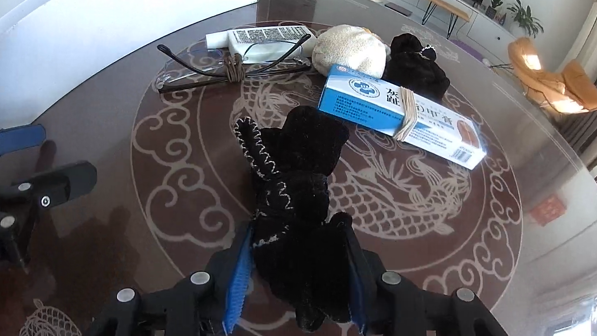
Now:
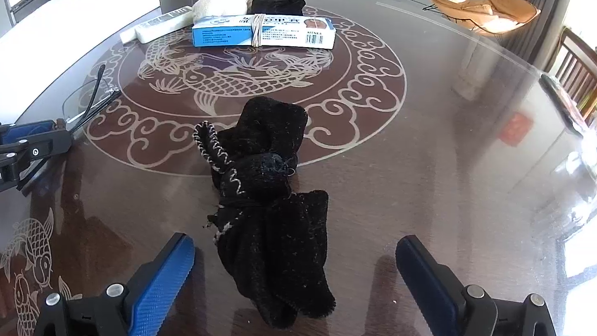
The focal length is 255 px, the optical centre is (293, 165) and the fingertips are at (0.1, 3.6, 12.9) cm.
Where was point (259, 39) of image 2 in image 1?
[405, 134]
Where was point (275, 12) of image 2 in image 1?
[422, 93]
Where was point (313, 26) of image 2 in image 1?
[467, 140]
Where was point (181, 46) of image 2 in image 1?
[294, 93]
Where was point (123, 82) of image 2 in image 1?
[206, 129]
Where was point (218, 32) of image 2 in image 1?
[358, 106]
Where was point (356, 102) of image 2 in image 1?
[485, 266]
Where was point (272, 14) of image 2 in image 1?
[420, 95]
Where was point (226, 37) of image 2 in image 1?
[366, 116]
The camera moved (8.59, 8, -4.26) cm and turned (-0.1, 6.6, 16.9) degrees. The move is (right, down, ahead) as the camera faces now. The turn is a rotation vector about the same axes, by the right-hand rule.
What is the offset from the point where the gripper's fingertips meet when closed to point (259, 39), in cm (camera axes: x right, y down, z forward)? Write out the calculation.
In image 1: (405, 134)
Lens distortion: too large to triangulate
Estimated depth ≈ 22.5 cm
Right of the camera ≈ -3.3 cm
Down from the camera ≈ -12.3 cm
From the fingertips = (right, down, depth) − fingertips = (-3.3, -12.3, 22.5) − (0.1, 3.6, 12.9) = (-3.4, -15.9, 9.6) cm
Between the fingers? no
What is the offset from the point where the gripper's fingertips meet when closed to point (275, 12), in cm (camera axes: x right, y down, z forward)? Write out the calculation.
In image 1: (422, 93)
Lens distortion: too large to triangulate
Estimated depth ≈ 24.8 cm
Right of the camera ≈ -2.0 cm
Down from the camera ≈ -17.1 cm
From the fingertips = (right, down, depth) − fingertips = (-2.0, -17.1, 24.8) − (0.1, 3.6, 12.9) = (-2.1, -20.7, 11.9) cm
Between the fingers? no
